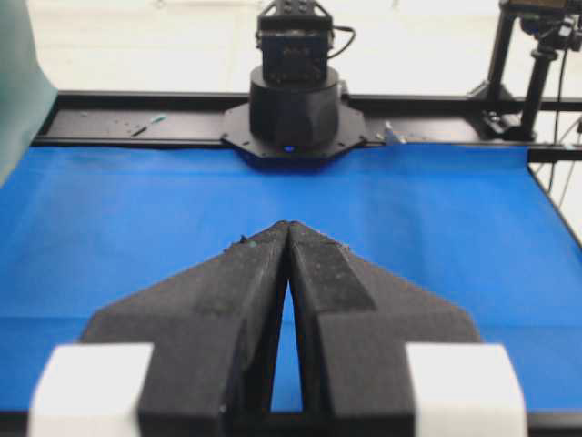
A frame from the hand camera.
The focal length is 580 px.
Question: What's the range from the camera to the point at (75, 203) in meters? Digits only.
Answer: 0.697

Question: What distance separates the point at (106, 129) from the camera in meters? Digits only.
Answer: 0.868

Question: Need to know the nearer one: the point at (565, 326) or the point at (214, 248).
Answer: point at (565, 326)

Question: Need depth of the point at (124, 253) from the camera. Use meters. Digits only.
Answer: 0.618

Question: In this picture, how far from the camera is the point at (190, 305) in meters? Digits only.
Answer: 0.097

